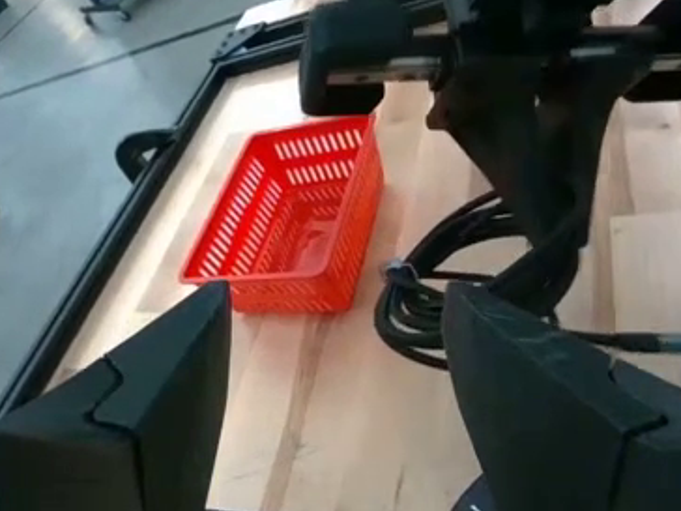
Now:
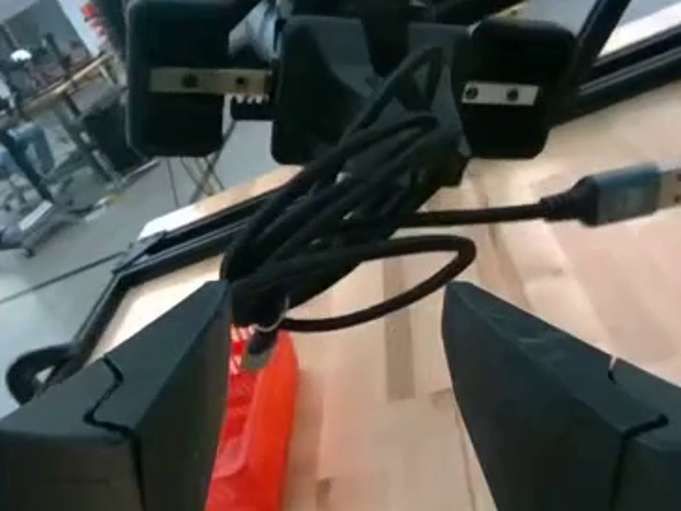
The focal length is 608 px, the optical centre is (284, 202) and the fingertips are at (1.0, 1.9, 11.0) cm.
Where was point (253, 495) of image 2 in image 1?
[330, 292]
